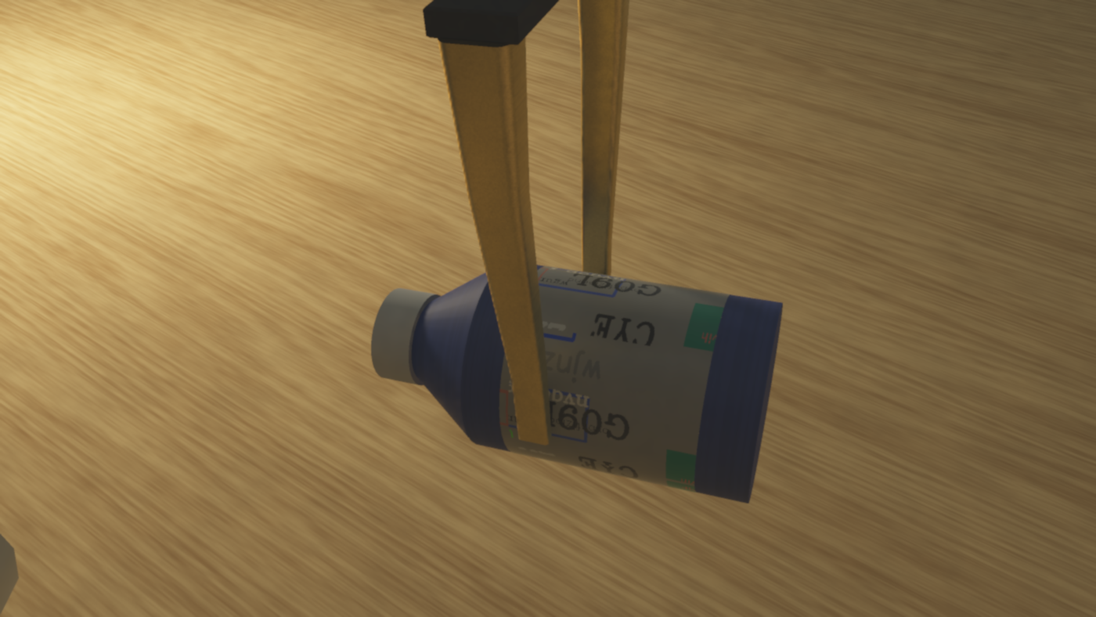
The bottle at 607,373 lies at roughly 24.1 cm from the camera.
Pixel 607,187 is at a depth of 27.0 cm.
Looking through the camera, pixel 44,484 is about 65.5 cm away.
From the viewpoint of this photo, pixel 514,196 is 18.6 cm away.
Comparing how far pixel 754,312 and pixel 369,303 are from the camera, the farther is pixel 369,303.
By my estimate, pixel 109,460 is 67.6 cm from the camera.
The depth of pixel 787,421 is 73.5 cm.
